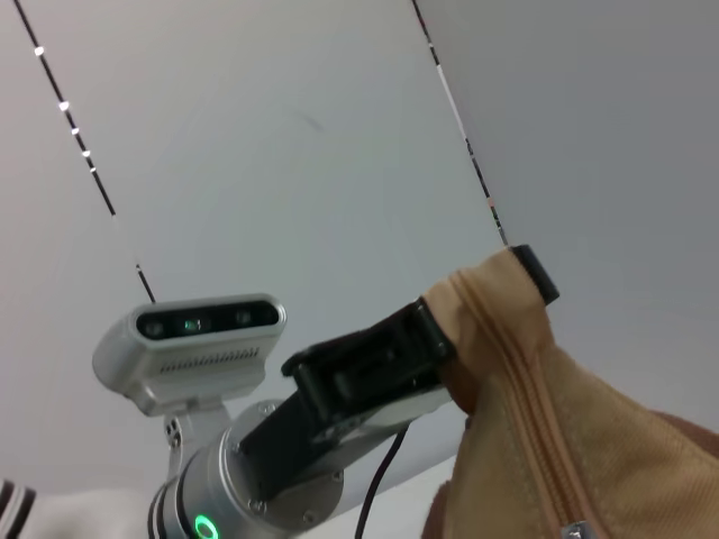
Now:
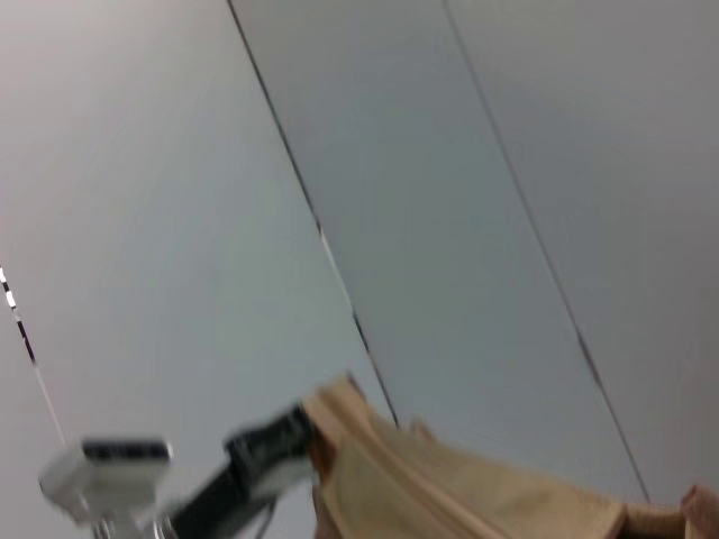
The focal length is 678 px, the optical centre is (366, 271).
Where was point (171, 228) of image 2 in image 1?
[256, 63]
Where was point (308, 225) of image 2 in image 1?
[421, 53]
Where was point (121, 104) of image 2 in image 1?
out of view
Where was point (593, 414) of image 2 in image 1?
out of view
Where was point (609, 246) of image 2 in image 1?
out of view
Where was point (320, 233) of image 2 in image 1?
[437, 63]
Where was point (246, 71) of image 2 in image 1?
out of view
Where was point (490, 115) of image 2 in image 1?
out of view
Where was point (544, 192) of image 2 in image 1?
out of view
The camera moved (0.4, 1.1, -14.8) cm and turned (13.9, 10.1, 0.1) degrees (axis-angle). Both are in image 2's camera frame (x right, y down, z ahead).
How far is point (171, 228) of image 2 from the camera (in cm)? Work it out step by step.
Same point in image 1: (256, 63)
Lens distortion: small
Corrected for the turn = (256, 63) rotated by (-13.9, -10.1, -0.1) degrees = (135, 229)
Parallax in x = 135 - 171 = -36 px
Pixels from centre = 135 - 366 = -231 px
Depth = (focal length * move right - pixels from centre * move ahead) / parallax = (678 * 0.4 - (-231) * (-14.8)) / (-36) = (271.2 - 3418.8) / (-36) = -3147.6 / (-36) = 87.4 cm
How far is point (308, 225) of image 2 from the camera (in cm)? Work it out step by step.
Same point in image 1: (421, 53)
Lens distortion: small
Corrected for the turn = (421, 53) rotated by (-13.9, -10.1, -0.1) degrees = (301, 225)
Parallax in x = 301 - 308 = -7 px, too small to triangulate
Depth by eye ≈ 95.0 cm
